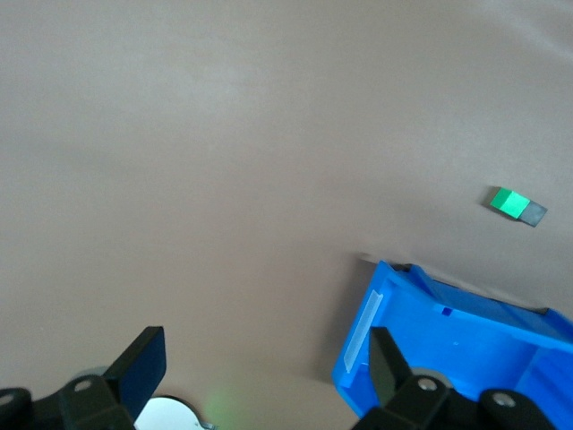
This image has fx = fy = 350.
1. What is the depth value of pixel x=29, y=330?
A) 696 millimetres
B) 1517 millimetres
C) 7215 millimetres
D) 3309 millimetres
A
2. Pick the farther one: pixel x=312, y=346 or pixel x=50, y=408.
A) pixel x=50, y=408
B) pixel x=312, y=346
B
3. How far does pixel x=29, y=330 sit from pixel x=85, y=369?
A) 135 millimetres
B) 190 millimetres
A
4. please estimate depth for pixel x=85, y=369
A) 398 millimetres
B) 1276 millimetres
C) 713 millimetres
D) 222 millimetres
C
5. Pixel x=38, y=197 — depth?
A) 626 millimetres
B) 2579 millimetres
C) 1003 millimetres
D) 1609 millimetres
A
